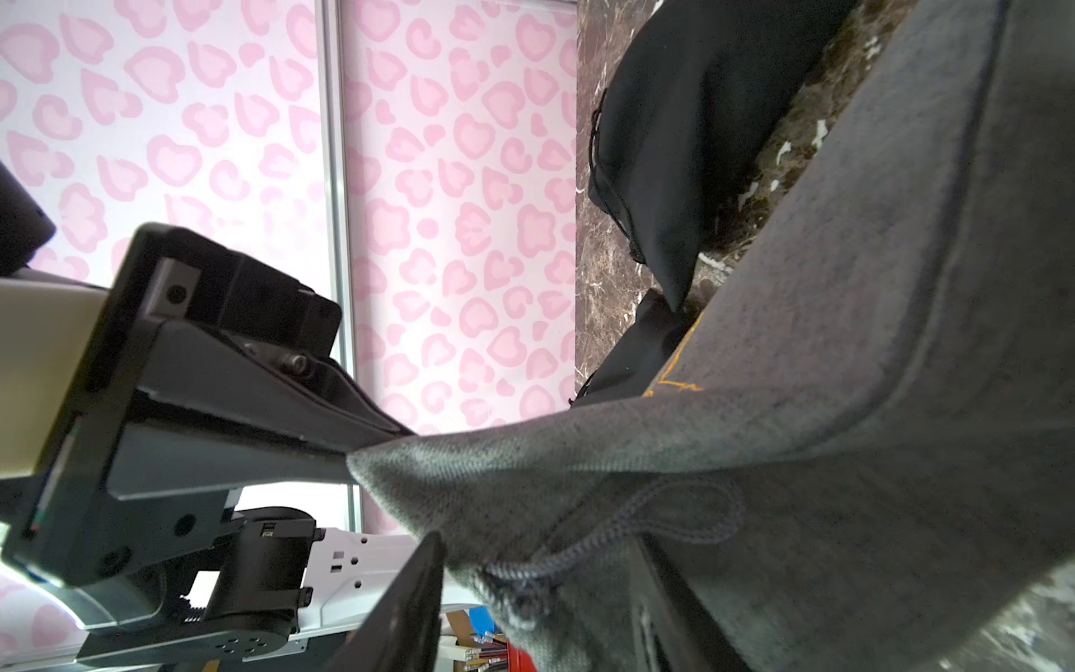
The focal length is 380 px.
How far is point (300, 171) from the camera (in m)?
0.614
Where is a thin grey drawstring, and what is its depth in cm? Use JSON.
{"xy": [520, 584], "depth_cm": 8.8}
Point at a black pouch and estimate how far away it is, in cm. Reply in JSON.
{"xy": [714, 66], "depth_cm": 20.1}
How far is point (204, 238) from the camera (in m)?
0.127
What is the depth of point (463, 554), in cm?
9.3
